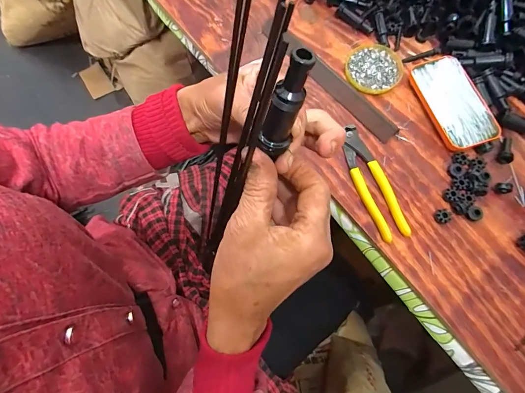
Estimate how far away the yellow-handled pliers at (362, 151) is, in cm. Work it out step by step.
Edges: (349, 124), (405, 236)
Actual size parallel to the image plane ≈ 16.9 cm
Size in the image = √((405 - 349)² + (236 - 124)²) = 125 px
Focal length ≈ 310 px
Distance = focal length × actual size / size in the image = 310 × 16.9 / 125 = 41.9 cm
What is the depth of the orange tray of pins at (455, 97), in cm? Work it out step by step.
Edges: (428, 60), (478, 144)
Actual size parallel to the image plane ≈ 14.2 cm
Size in the image = √((478 - 428)² + (144 - 60)²) = 98 px
Distance = focal length × actual size / size in the image = 310 × 14.2 / 98 = 44.9 cm
